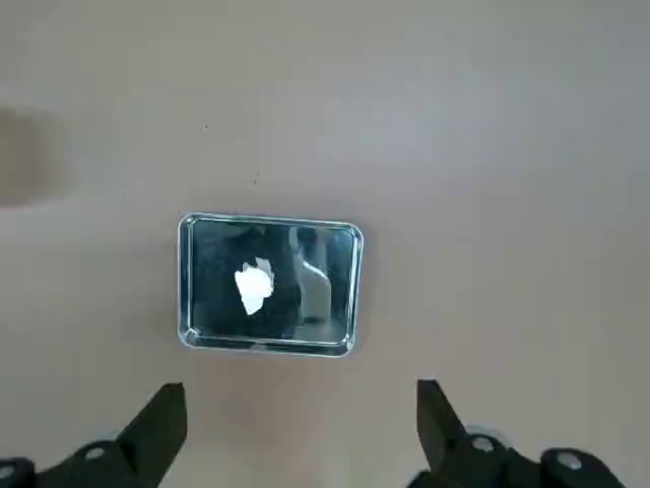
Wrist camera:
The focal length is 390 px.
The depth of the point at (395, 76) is 21.2 in.
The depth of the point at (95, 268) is 23.1 in.
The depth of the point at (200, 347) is 23.7 in.
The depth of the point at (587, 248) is 22.8 in.
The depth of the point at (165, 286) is 23.3 in.
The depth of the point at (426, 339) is 23.8 in.
